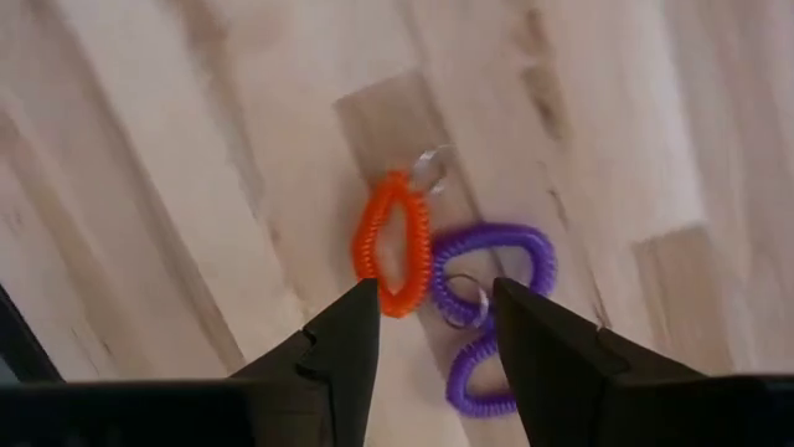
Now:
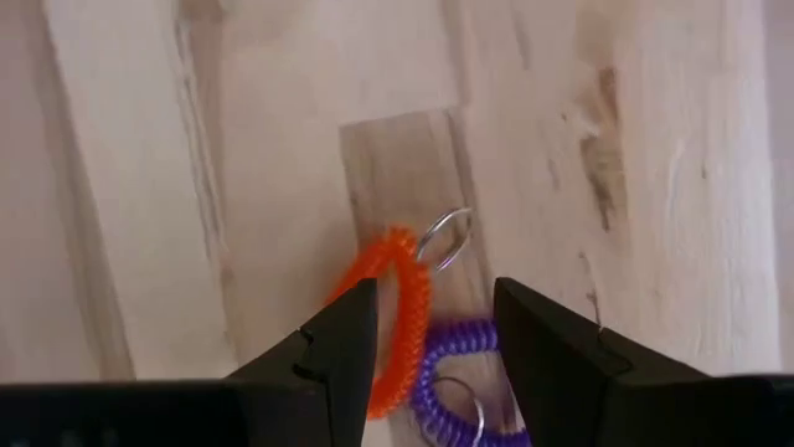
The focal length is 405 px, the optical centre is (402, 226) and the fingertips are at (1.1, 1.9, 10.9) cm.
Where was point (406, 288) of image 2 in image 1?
[409, 214]
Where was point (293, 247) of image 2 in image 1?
[318, 203]
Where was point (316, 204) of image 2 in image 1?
[328, 168]
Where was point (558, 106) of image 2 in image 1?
[497, 48]
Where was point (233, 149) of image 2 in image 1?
[257, 136]
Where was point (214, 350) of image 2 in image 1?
[277, 293]
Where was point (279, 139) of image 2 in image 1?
[289, 122]
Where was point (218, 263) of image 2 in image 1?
[267, 227]
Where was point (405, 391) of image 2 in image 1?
[424, 289]
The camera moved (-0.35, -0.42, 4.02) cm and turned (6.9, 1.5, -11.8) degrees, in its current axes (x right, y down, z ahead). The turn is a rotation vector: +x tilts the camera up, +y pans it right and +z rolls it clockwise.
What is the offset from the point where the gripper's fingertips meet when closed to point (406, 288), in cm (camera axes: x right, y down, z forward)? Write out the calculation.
In image 1: (409, 214)
Lens distortion: small
Corrected for the turn = (409, 214) rotated by (-6.9, -1.5, 11.8) degrees = (396, 263)
Shift in y = 263 - 288 = -25 px
Pixels from centre = 263 - 226 = 37 px
Depth = (focal length * move down - pixels from centre * move ahead) / shift = (405 * (-0.42) - 37 * 4.02) / (-25) = (-170.1 - 148.74) / (-25) = -318.84 / (-25) = 12.8 cm
Right of the camera = (x - centre x) * depth / focal length = (406 - 402) * 12.8 / 405 = 0.1 cm
Down from the camera = (y - centre y) * depth / focal length = (288 - 226) * 12.8 / 405 = 2.0 cm
From the fingertips = (right, down, depth) - fingertips = (0.1, 2.0, 12.8) - (1.1, 1.9, 10.9) = (-1.0, 0.1, 1.9) cm
If I closed now, would that point be between the fingertips? no
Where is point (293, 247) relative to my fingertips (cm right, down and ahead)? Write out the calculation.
In image 1: (318, 203)
Lens distortion: small
Corrected for the turn = (318, 203) rotated by (-6.9, -1.5, 11.8) degrees = (309, 234)
Shift in x = 309 - 293 = 16 px
Pixels from centre = 309 - 402 = -93 px
Depth = (focal length * move right - pixels from centre * move ahead) / shift = (405 * (-0.35) - (-93) * 4.02) / 16 = (-141.75 - (-373.86)) / 16 = 232.11 / 16 = 14.5 cm
Right of the camera = (x - centre x) * depth / focal length = (293 - 402) * 14.5 / 405 = -3.9 cm
Down from the camera = (y - centre y) * depth / focal length = (247 - 226) * 14.5 / 405 = 0.8 cm
From the fingertips = (right, down, depth) - fingertips = (-3.9, 0.8, 14.5) - (1.1, 1.9, 10.9) = (-5.0, -1.1, 3.6) cm
If I closed now, would that point be between the fingertips? no
